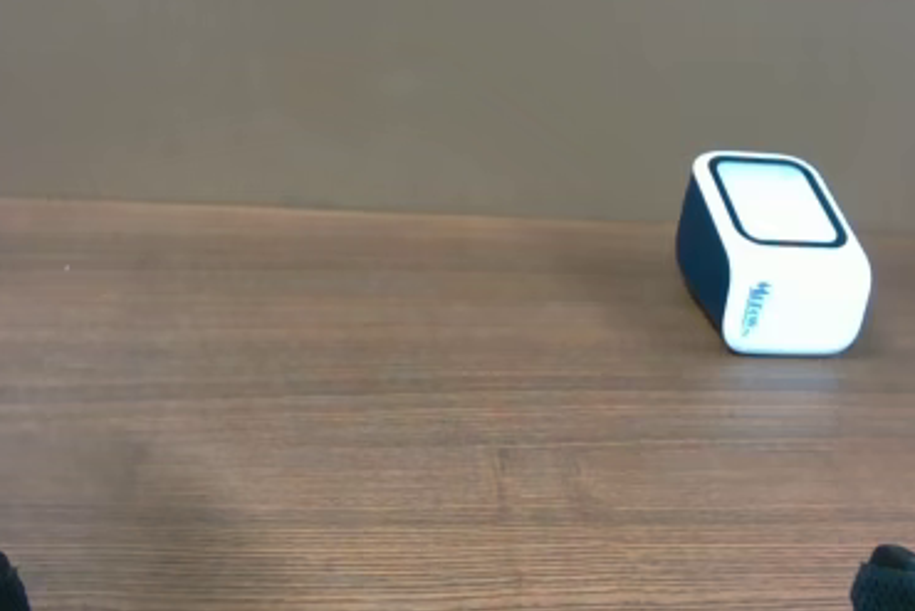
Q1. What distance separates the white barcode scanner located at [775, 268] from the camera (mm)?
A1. Somewhere near 458 mm.

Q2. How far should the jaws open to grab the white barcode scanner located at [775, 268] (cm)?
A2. Best guess: 11.0 cm.

